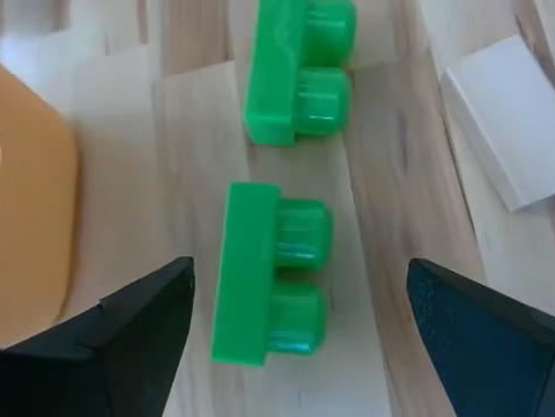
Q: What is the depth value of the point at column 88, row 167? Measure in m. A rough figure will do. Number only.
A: 0.19
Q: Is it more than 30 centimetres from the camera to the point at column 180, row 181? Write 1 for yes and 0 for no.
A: 0
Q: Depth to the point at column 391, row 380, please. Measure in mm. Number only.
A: 143
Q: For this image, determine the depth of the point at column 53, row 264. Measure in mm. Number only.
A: 161
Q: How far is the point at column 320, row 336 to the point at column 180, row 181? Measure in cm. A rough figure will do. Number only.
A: 9
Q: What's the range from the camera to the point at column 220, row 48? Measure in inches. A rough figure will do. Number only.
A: 7
